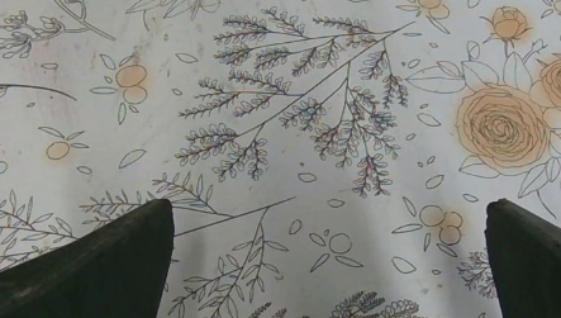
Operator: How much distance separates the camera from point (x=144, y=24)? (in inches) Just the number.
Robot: 9.8
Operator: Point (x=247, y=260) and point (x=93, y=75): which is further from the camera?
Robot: point (x=93, y=75)
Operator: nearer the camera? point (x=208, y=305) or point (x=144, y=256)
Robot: point (x=144, y=256)
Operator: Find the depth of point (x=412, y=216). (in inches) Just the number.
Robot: 8.0
